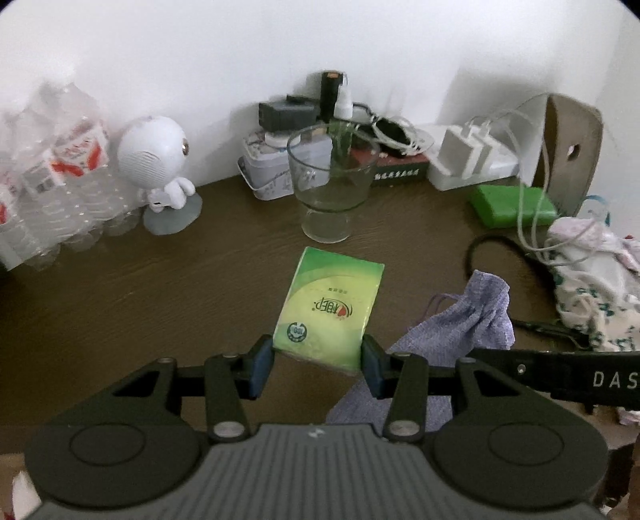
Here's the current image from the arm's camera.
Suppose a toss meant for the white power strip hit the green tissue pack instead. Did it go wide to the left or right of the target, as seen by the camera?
left
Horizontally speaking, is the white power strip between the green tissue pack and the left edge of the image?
no
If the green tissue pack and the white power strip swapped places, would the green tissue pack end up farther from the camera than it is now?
yes
